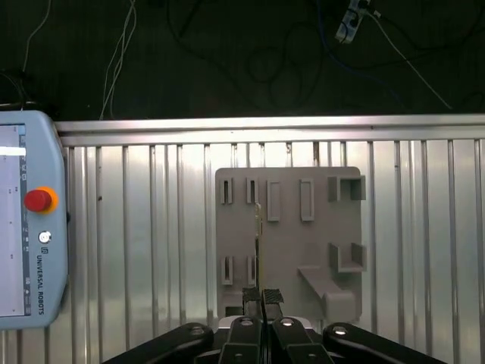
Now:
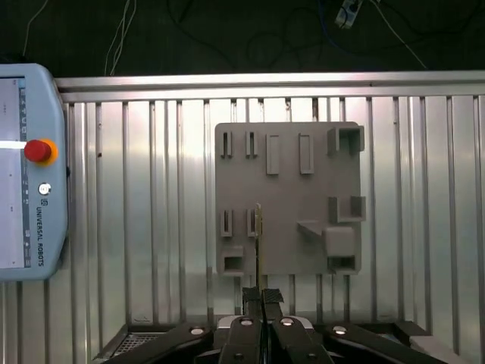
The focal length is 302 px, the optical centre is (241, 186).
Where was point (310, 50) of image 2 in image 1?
[310, 65]
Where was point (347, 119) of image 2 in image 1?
[348, 163]
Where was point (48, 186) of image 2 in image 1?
[49, 233]
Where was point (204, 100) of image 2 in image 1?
[205, 144]
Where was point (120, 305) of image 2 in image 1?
[120, 349]
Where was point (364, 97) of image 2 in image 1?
[365, 141]
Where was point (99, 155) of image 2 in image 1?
[100, 198]
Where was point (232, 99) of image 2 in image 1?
[232, 143]
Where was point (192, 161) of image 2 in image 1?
[192, 206]
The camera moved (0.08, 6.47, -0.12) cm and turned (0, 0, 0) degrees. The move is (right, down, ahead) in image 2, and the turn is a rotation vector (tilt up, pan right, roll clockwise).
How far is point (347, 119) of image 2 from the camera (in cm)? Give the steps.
Match in image 1: (348, 163)
Lens distortion: small
Corrected for the turn = (348, 163) rotated by (0, 0, 0) degrees = (348, 163)
Disparity in y = 163 − 119 = 44 px
Pixels from centre = 163 − 186 = -23 px
Depth = (focal length × move down − pixels from centre × move ahead) ÷ disparity = (302 × 6.47 − (-23) × (-0.12)) ÷ 44 = (1953.94 − 2.76) ÷ 44 = 1951.18 ÷ 44 = 44.3 cm
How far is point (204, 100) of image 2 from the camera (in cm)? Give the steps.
Match in image 1: (205, 144)
Lens distortion: small
Corrected for the turn = (205, 144) rotated by (0, 0, 0) degrees = (205, 144)
Disparity in y = 144 − 100 = 44 px
Pixels from centre = 144 − 186 = -42 px
Depth = (focal length × move down − pixels from centre × move ahead) ÷ disparity = (302 × 6.47 − (-42) × (-0.12)) ÷ 44 = (1953.94 − 5.04) ÷ 44 = 1948.9 ÷ 44 = 44.3 cm
